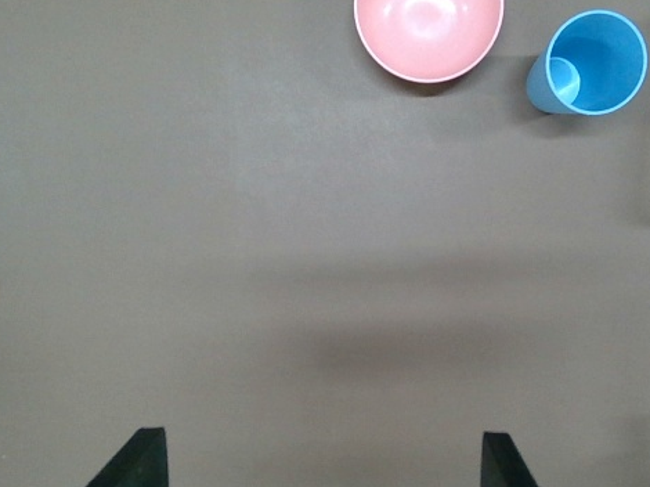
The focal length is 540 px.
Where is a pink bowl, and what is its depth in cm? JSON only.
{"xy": [430, 3], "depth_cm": 51.9}
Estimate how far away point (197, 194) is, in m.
0.56
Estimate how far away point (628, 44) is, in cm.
45.1
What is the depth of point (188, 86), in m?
0.54
